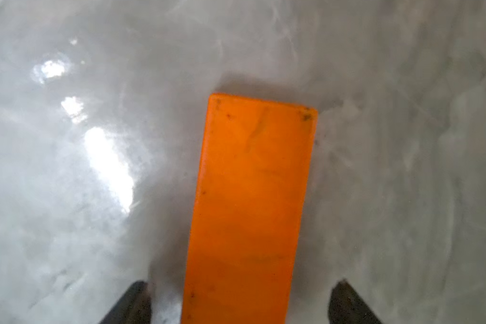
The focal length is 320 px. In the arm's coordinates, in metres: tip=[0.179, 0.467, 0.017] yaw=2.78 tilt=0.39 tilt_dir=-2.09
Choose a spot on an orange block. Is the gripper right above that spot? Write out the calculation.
Orange block: pixel (248, 229)
Spot straight below the gripper: (240, 300)
Offset right in the picture ≈ 0.002 m
Offset up in the picture ≈ 0.024 m
Picture right, in the arm's axes = (cos(yaw), sin(yaw)) = (cos(2.78), sin(2.78)) = (-0.935, 0.354)
Picture up, in the arm's axes = (-sin(yaw), cos(yaw)) = (-0.354, -0.935)
Move = offset right * picture right + offset up * picture up = 0.002 * (-0.935, 0.354) + 0.024 * (-0.354, -0.935) = (-0.010, -0.022) m
Target = tip + move = (0.179, 0.467) + (-0.010, -0.022) = (0.169, 0.445) m
Length of the move = sqrt((-0.010)^2 + (-0.022)^2) = 0.024 m
Lined up (within 0.02 m)? 0.024 >= 0.02, so no
